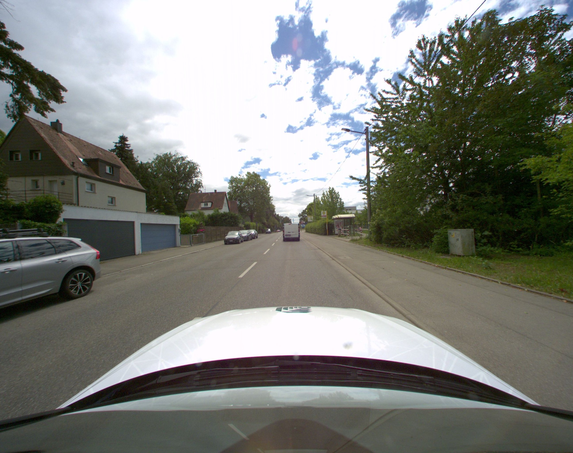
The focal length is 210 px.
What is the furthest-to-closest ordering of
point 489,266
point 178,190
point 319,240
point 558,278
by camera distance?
1. point 178,190
2. point 319,240
3. point 489,266
4. point 558,278

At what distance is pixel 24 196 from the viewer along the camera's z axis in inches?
710

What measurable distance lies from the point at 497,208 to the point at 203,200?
5706 centimetres

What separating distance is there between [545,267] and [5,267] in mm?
12404

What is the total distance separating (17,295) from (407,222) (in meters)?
14.2

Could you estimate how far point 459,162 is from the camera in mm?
10384

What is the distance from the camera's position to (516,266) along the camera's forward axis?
632cm

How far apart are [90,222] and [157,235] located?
6582mm

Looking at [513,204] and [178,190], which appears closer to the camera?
[513,204]

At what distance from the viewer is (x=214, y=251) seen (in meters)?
16.6

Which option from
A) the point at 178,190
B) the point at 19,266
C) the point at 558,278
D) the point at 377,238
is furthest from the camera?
the point at 178,190

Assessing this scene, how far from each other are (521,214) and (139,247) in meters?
21.6

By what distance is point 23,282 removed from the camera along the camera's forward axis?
14.5ft

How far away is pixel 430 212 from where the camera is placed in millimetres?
11212

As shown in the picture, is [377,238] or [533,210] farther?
[377,238]

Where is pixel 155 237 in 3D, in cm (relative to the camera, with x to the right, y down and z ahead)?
(-1128, 100, 1785)

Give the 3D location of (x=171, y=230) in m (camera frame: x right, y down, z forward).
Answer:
(-11.27, 0.52, 20.30)

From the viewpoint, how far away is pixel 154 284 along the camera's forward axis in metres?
6.42

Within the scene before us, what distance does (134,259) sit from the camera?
12.8 m

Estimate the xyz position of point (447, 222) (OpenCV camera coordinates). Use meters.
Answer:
(7.92, -0.12, 10.80)

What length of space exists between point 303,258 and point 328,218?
2346 cm

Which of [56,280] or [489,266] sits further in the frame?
[489,266]

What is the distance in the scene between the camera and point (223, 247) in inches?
764
